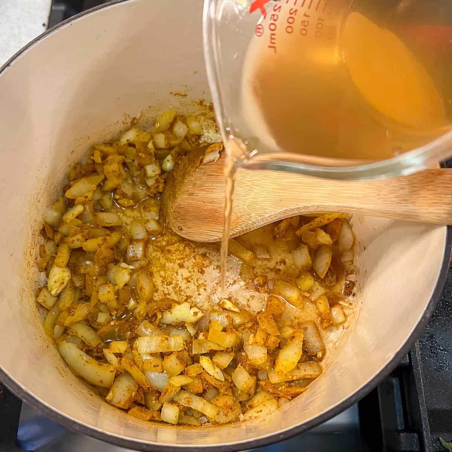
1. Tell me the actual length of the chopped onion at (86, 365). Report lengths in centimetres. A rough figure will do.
4
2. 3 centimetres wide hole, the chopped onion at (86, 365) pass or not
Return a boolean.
True
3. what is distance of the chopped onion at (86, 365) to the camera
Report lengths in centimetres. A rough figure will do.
40
